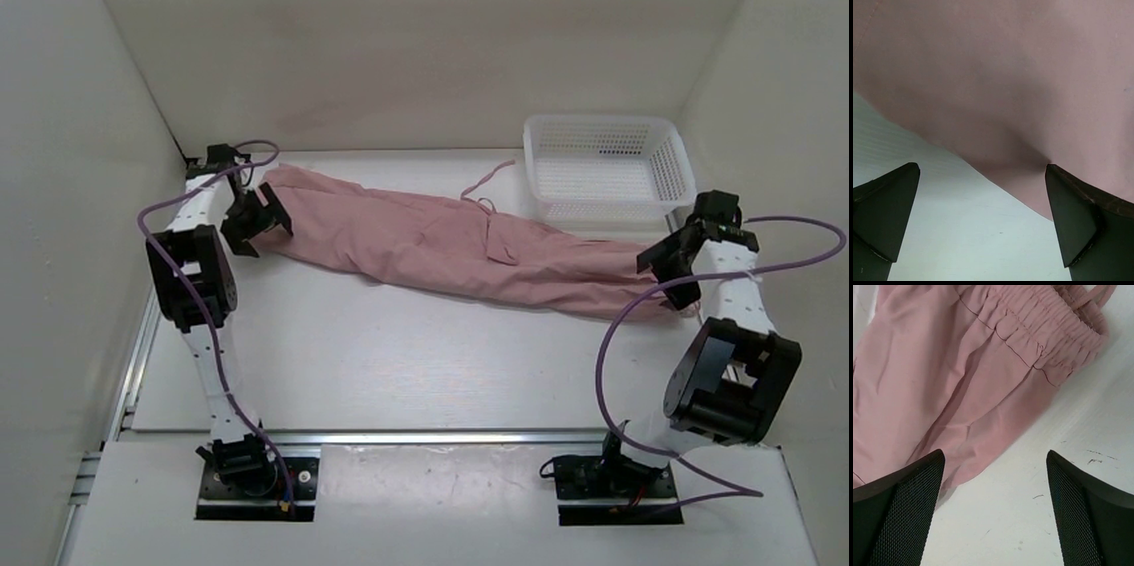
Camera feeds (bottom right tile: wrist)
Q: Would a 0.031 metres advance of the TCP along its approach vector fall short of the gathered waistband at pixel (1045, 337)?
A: Yes
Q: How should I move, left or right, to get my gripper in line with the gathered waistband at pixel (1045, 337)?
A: right
